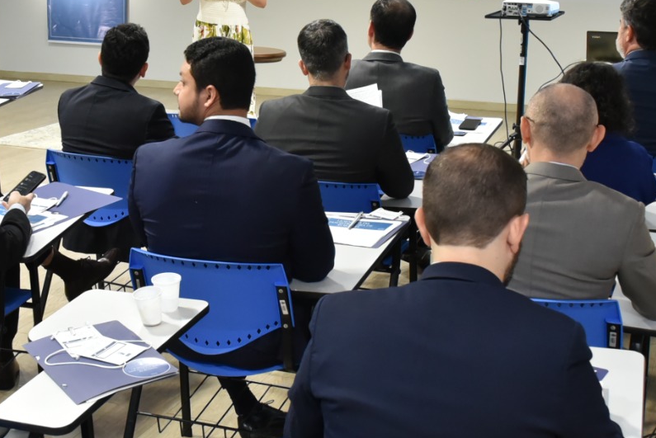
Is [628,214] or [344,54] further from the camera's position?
[344,54]

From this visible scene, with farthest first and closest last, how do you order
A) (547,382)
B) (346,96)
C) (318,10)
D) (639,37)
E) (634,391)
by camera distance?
1. (318,10)
2. (639,37)
3. (346,96)
4. (634,391)
5. (547,382)

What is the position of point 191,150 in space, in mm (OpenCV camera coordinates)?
(-391, -197, 2687)

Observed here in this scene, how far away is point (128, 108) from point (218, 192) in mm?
1366

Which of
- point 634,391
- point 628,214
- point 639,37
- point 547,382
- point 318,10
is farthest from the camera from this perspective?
point 318,10

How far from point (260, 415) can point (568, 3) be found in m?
6.87

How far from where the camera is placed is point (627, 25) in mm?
4469

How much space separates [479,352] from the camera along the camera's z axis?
1510 mm

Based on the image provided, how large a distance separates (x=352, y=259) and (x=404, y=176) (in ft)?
2.63

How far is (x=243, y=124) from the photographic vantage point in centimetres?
272

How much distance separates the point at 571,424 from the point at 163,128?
9.01ft

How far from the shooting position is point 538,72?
9135mm

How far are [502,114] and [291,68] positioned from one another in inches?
87.9

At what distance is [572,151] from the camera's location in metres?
2.63

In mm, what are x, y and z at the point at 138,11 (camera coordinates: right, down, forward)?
(-2089, -2292, 10191)

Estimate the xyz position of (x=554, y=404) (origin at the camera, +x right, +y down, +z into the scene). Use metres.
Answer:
(0.35, 0.29, 1.52)

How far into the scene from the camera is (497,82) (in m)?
9.32

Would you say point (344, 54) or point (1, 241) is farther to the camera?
point (344, 54)

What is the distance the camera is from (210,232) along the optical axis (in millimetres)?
2714

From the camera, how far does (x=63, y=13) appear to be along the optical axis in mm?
10457

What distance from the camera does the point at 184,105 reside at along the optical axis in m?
2.88

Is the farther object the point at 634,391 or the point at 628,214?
the point at 628,214

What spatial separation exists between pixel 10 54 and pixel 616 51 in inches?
279
